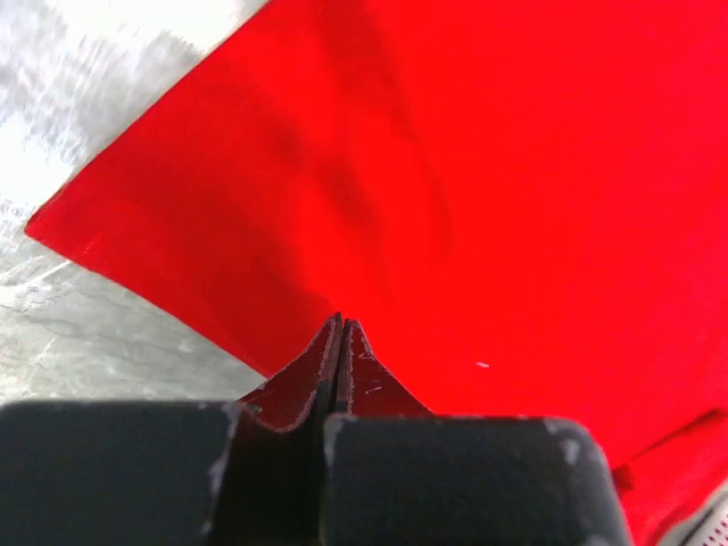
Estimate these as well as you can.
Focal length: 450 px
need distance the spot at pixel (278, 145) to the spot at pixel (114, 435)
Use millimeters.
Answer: 132 mm
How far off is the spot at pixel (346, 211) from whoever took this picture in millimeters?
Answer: Maybe 172 mm.
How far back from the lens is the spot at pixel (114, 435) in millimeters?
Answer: Roughly 32 mm.
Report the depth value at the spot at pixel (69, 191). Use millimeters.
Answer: That's 132 mm.
